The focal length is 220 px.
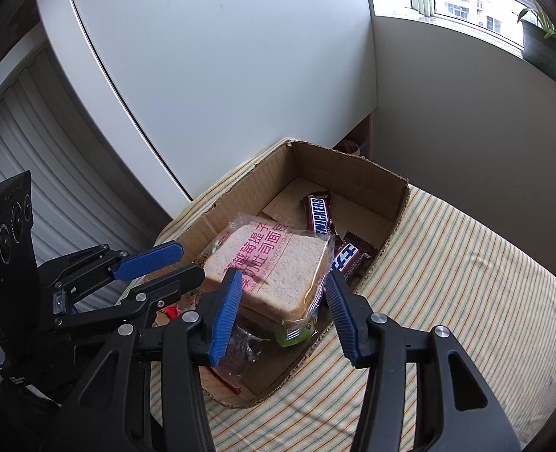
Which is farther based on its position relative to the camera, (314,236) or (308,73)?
(308,73)

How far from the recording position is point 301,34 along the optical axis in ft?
0.944

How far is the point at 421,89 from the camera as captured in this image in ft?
1.433

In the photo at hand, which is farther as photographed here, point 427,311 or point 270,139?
point 270,139

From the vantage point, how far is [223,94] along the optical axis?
270 millimetres

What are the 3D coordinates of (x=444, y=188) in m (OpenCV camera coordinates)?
(0.569, -0.123, 0.603)

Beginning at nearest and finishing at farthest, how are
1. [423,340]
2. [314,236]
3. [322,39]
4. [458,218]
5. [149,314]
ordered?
[423,340] < [149,314] < [314,236] < [458,218] < [322,39]

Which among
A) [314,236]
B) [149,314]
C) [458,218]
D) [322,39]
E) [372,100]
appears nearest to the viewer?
[149,314]

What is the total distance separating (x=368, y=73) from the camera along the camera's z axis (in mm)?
481

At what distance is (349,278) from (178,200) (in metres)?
0.249

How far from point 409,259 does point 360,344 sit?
183 mm

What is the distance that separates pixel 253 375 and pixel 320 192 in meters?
0.224

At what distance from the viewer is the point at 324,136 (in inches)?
19.27

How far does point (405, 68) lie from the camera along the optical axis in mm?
422

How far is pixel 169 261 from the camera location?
6.31 inches

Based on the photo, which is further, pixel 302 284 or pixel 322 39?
pixel 322 39

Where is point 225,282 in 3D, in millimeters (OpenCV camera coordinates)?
(-26, 28, 104)

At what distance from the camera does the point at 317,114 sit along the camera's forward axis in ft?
1.418

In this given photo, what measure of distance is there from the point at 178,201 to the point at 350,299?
0.283 meters

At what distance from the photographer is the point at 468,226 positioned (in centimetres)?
20.4

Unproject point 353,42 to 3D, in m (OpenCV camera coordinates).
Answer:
(0.180, -0.436, 0.378)

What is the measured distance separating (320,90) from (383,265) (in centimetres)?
37.2
